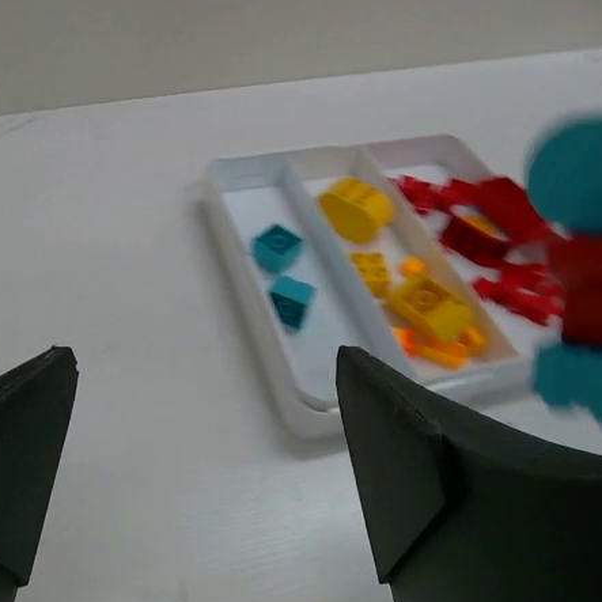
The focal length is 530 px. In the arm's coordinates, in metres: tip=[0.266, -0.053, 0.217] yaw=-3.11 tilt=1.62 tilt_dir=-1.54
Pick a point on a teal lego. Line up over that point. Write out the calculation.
Teal lego: pixel (277, 248)
Going straight down, the gripper lands at: (205, 570)
Error right in the picture ~ 0.056 m
Error up in the picture ~ 0.235 m
Picture right, in the arm's axes = (cos(yaw), sin(yaw)) = (cos(-3.11), sin(-3.11)) = (-1.000, -0.032)
Picture up, in the arm's axes = (-sin(yaw), cos(yaw)) = (0.032, -1.000)
Move = error right * picture right + error up * picture up = 0.056 * (-1.000, -0.032) + 0.235 * (0.032, -1.000) = (-0.048, -0.237) m
New position = tip + move = (0.266, -0.053) + (-0.048, -0.237) = (0.218, -0.290) m
Distance to move = sqrt((-0.048)**2 + (-0.237)**2) = 0.242 m
Already lined up (within 0.02 m)? 0.242 >= 0.02, so no
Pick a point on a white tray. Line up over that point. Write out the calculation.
White tray: pixel (262, 190)
Going straight down, the gripper lands at: (205, 570)
Error right in the picture ~ 0.052 m
Error up in the picture ~ 0.336 m
Picture right, in the arm's axes = (cos(yaw), sin(yaw)) = (cos(-3.11), sin(-3.11)) = (-1.000, -0.032)
Picture up, in the arm's axes = (-sin(yaw), cos(yaw)) = (0.032, -1.000)
Move = error right * picture right + error up * picture up = 0.052 * (-1.000, -0.032) + 0.336 * (0.032, -1.000) = (-0.041, -0.338) m
New position = tip + move = (0.266, -0.053) + (-0.041, -0.338) = (0.225, -0.391) m
Distance to move = sqrt((-0.041)**2 + (-0.338)**2) = 0.340 m
Already lined up (within 0.02 m)? 0.340 >= 0.02, so no
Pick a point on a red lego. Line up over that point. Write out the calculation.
Red lego: pixel (461, 237)
Going straight down, the gripper lands at: (205, 570)
Error right in the picture ~ 0.220 m
Error up in the picture ~ 0.260 m
Picture right, in the arm's axes = (cos(yaw), sin(yaw)) = (cos(-3.11), sin(-3.11)) = (-1.000, -0.032)
Picture up, in the arm's axes = (-sin(yaw), cos(yaw)) = (0.032, -1.000)
Move = error right * picture right + error up * picture up = 0.220 * (-1.000, -0.032) + 0.260 * (0.032, -1.000) = (-0.212, -0.267) m
New position = tip + move = (0.266, -0.053) + (-0.212, -0.267) = (0.054, -0.320) m
Distance to move = sqrt((-0.212)**2 + (-0.267)**2) = 0.341 m
Already lined up (within 0.02 m)? 0.341 >= 0.02, so no
